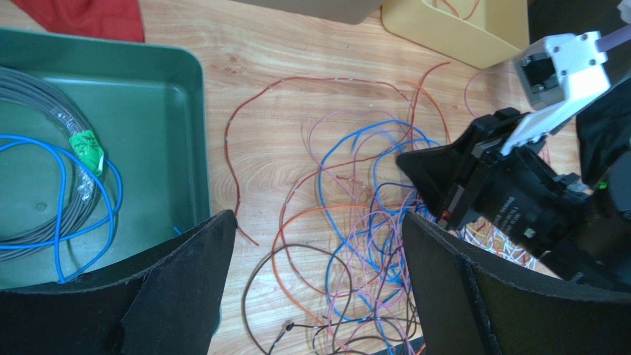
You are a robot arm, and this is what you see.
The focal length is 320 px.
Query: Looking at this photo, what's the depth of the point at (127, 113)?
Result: About 9.2 inches.
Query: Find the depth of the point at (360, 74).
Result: About 13.2 inches.
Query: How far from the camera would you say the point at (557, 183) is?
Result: About 8.7 inches.
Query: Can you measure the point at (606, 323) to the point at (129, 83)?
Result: About 11.0 inches.
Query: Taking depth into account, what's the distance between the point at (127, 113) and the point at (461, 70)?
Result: About 15.1 inches.
